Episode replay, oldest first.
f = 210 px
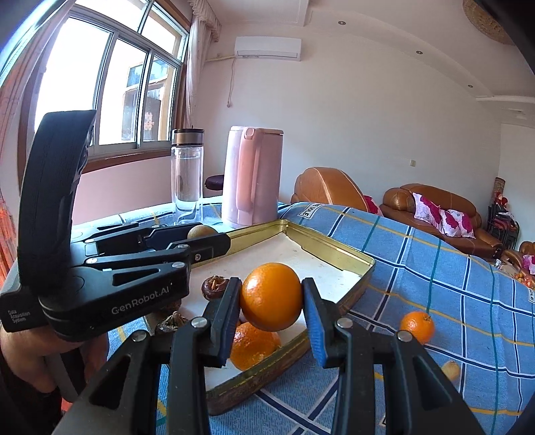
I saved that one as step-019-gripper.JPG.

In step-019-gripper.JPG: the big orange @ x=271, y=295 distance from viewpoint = 9.8 centimetres
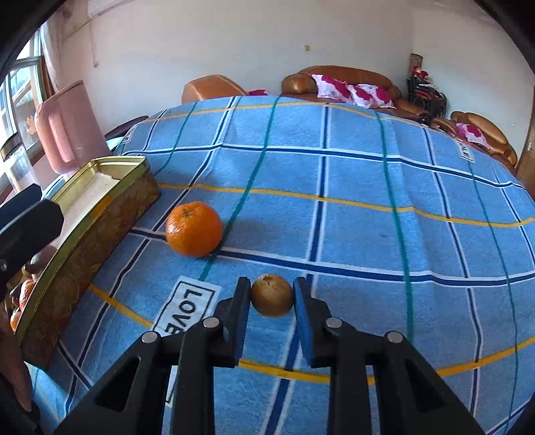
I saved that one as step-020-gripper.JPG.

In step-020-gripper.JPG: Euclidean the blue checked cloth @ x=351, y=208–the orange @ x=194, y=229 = 14.2 centimetres
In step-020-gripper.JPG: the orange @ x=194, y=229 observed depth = 14.1 centimetres
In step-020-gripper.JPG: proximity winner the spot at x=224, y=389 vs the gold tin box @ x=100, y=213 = the spot at x=224, y=389
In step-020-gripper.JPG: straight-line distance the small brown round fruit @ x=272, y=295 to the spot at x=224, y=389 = 6.6 centimetres
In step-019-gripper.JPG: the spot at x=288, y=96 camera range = 205.9 centimetres
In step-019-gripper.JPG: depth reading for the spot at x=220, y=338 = 7.0 centimetres
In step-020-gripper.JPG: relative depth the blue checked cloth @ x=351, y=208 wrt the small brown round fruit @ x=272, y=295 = 8.1 centimetres
